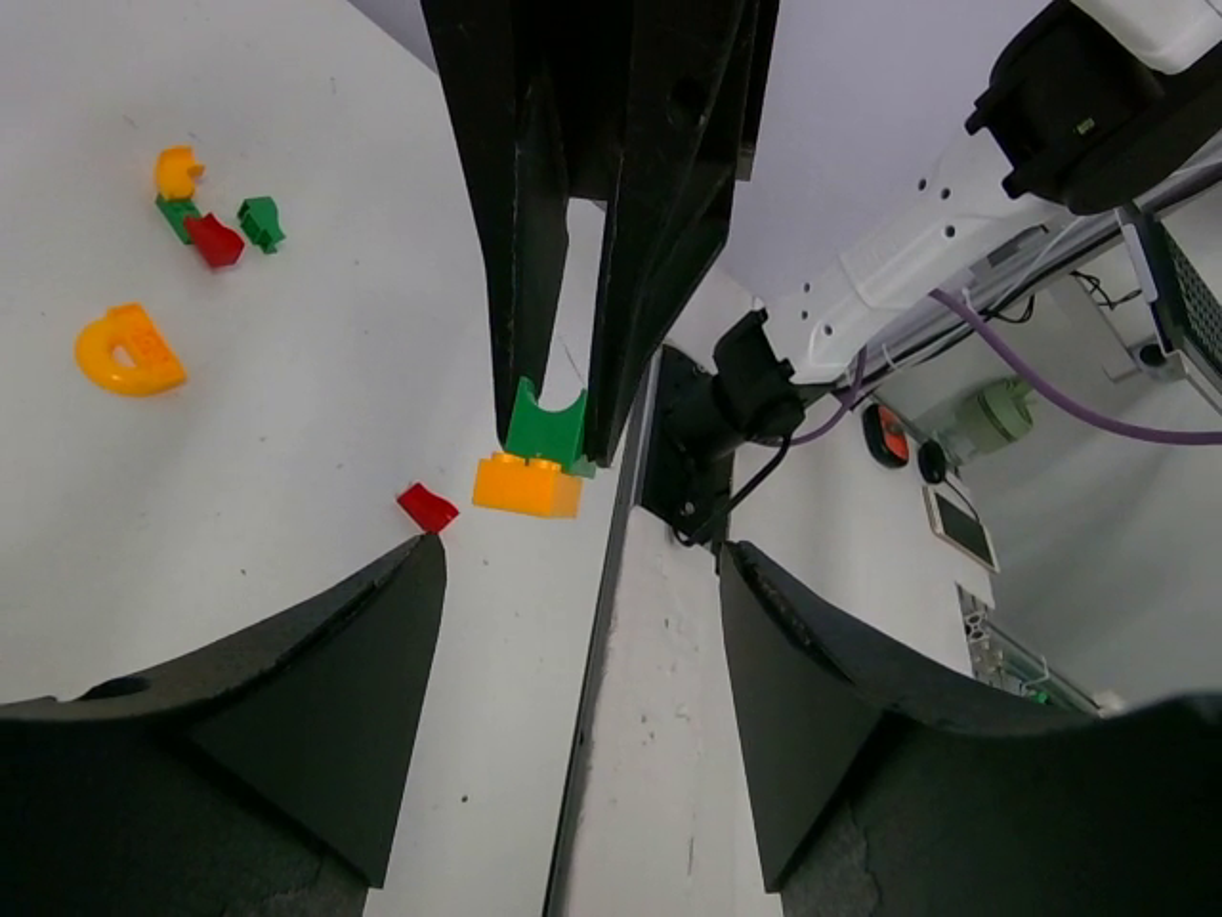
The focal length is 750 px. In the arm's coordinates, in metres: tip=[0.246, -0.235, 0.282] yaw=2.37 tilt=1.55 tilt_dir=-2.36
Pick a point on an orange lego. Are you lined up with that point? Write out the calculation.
Orange lego: at (516, 486)
Going straight down, the gripper lands at: (216, 805)
Offset right in the picture ≈ -0.016 m (measured parallel to the ground, though from here the point appears right of the landing spot)
Offset up in the picture ≈ 0.009 m
Picture right, in the arm's axes = (cos(yaw), sin(yaw)) = (cos(2.37), sin(2.37)) = (-0.717, 0.697)
Picture up, in the arm's axes = (-sin(yaw), cos(yaw)) = (-0.697, -0.717)
Move = offset right × picture right + offset up × picture up = -0.016 × (-0.717, 0.697) + 0.009 × (-0.697, -0.717) = (0.005, -0.018) m
New position = tip + move = (0.246, -0.235) + (0.005, -0.018) = (0.251, -0.253) m
Length of the move = √(0.005² + (-0.018)²) = 0.019 m
Lined up (within 0.02 m)? 0.019 < 0.02, so yes
